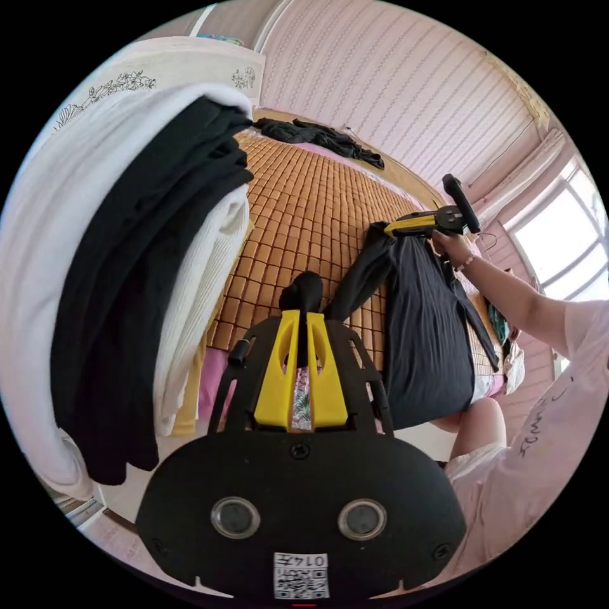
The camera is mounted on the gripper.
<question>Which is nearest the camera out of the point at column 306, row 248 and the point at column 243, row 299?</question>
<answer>The nearer one is the point at column 243, row 299.</answer>
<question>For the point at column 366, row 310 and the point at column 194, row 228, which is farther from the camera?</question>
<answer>My answer is the point at column 366, row 310.</answer>
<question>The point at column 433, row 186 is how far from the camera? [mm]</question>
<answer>Close to 1541 millimeters.</answer>
